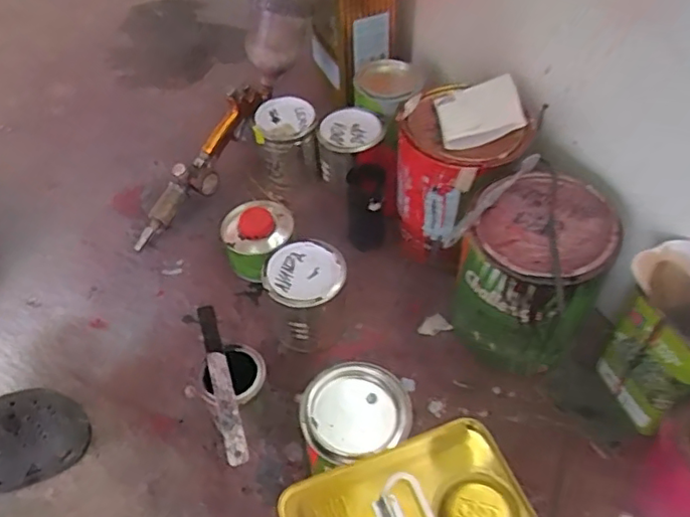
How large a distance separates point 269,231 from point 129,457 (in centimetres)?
33.9

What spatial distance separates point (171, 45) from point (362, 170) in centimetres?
82.6

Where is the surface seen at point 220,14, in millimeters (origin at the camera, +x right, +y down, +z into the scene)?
(-279, -548, 1400)

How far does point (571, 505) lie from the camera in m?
0.687

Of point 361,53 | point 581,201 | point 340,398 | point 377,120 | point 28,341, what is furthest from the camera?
point 361,53

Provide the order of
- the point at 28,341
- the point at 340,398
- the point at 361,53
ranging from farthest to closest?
the point at 361,53, the point at 28,341, the point at 340,398

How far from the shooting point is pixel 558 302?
2.195 feet

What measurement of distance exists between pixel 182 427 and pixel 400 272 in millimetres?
375

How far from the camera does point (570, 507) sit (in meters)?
0.686

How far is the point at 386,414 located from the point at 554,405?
0.818 feet

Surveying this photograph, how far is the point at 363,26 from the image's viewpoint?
1034 mm

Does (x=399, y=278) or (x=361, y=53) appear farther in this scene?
(x=361, y=53)

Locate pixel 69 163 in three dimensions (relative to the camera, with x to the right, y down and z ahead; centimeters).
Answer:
(-49.6, -17.1, 112.5)

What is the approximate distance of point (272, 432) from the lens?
0.747 metres

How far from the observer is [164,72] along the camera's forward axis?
52.53 inches

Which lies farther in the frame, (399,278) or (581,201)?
(399,278)

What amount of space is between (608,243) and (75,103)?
3.412 ft

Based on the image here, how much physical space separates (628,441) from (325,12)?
80.2 centimetres

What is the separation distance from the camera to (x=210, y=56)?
1.385 meters

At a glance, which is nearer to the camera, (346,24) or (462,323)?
(462,323)

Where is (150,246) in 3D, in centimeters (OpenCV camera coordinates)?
(-29.8, -1.8, 95.4)

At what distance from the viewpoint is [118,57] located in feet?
4.607

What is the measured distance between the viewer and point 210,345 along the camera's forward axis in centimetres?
72.6
